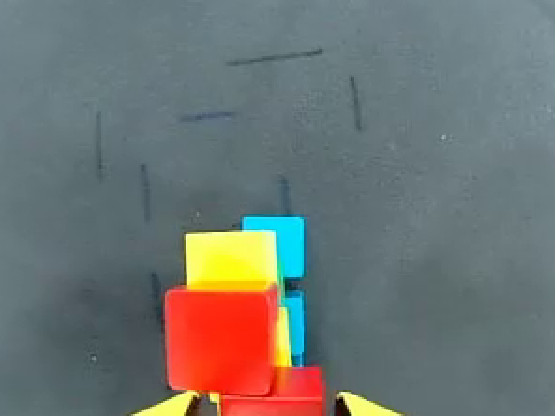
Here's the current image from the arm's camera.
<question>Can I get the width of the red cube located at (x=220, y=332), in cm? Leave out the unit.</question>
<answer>3.1</answer>
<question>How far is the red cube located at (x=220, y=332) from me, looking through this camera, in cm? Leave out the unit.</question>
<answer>10.6</answer>
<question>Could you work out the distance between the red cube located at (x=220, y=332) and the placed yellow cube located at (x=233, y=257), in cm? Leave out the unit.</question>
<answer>3.7</answer>
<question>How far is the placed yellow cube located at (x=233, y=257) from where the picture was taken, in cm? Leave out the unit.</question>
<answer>13.7</answer>
